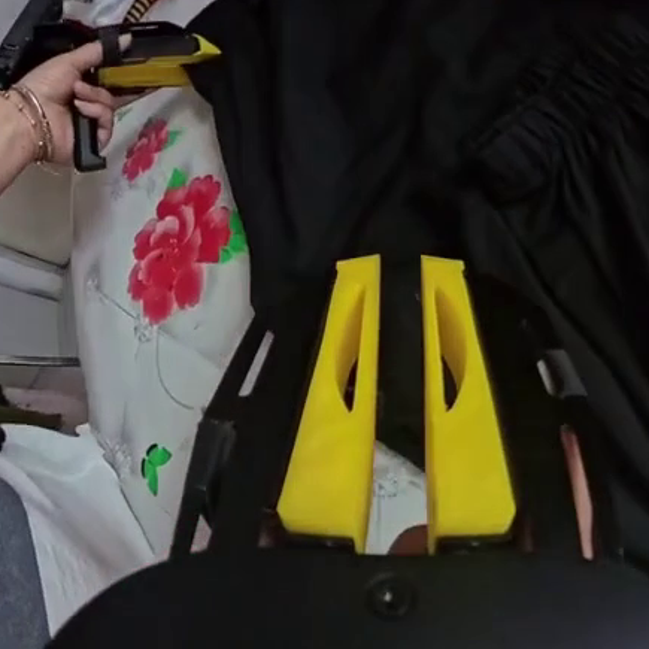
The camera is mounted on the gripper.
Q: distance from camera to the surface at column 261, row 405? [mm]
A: approx. 82mm
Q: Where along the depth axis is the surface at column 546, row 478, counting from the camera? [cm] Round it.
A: approx. 6cm
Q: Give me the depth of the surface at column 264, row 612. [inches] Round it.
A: approx. 2in
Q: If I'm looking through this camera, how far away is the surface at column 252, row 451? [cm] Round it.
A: approx. 7cm
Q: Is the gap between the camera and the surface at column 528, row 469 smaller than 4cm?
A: no
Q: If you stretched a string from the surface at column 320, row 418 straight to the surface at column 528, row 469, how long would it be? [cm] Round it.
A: approx. 4cm
